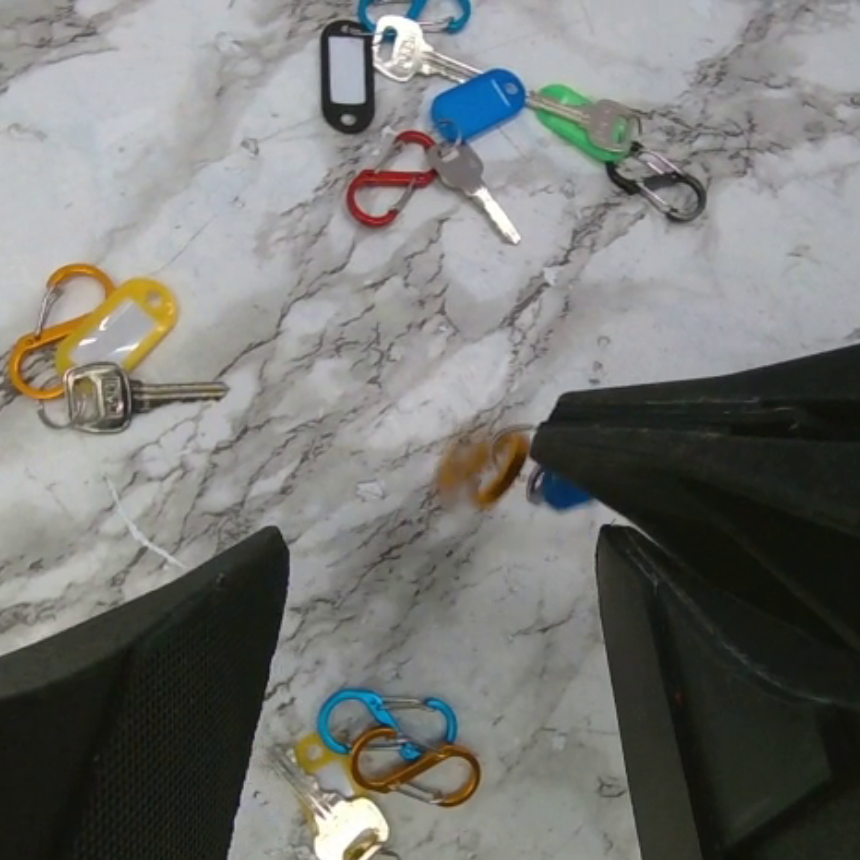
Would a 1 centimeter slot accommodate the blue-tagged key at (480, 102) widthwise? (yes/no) no
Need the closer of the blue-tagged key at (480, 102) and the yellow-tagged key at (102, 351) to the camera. The nearer one is the yellow-tagged key.
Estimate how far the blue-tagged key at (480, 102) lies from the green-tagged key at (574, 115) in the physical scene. Around 4 centimeters, point to point.
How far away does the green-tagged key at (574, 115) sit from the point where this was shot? I'd say 33 centimeters.
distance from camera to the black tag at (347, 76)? Approximately 30 centimeters.
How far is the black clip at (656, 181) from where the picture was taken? That's 33 centimeters.
